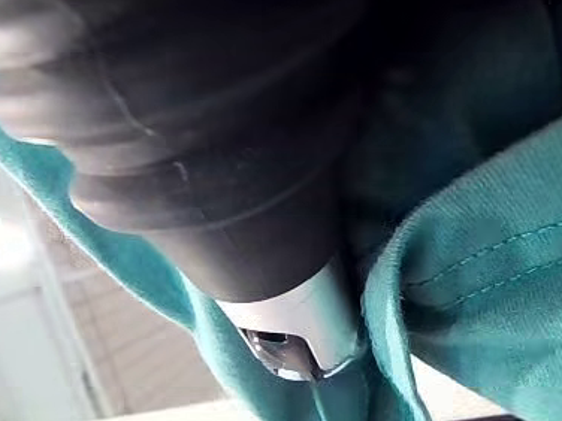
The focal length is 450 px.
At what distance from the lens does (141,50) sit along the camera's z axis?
0.157ft

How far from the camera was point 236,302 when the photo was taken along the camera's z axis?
72mm

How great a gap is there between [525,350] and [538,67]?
1.88 inches

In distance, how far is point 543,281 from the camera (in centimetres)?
6.3

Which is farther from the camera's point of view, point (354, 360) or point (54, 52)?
point (354, 360)

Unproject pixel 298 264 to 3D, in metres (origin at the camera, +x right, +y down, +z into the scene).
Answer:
(0.003, 0.008, 0.068)

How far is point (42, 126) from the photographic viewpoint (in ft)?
0.183

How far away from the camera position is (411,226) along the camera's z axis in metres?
0.065

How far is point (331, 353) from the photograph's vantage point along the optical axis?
80 millimetres

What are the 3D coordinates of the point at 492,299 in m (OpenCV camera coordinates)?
(0.033, 0.014, 0.066)

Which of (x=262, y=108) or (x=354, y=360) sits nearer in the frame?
(x=262, y=108)

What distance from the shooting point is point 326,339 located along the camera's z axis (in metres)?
0.078

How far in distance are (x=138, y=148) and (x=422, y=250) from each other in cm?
4.2

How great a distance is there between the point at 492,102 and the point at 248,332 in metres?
0.057

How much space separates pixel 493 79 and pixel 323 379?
62mm

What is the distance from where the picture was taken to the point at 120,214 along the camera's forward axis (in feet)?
0.203

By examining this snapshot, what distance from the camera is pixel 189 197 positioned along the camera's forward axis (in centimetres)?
6.0

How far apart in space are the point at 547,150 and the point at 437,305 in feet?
0.094

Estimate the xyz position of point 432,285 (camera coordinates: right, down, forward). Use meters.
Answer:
(0.024, 0.012, 0.069)

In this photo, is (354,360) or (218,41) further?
(354,360)

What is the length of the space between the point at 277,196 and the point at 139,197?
0.057ft
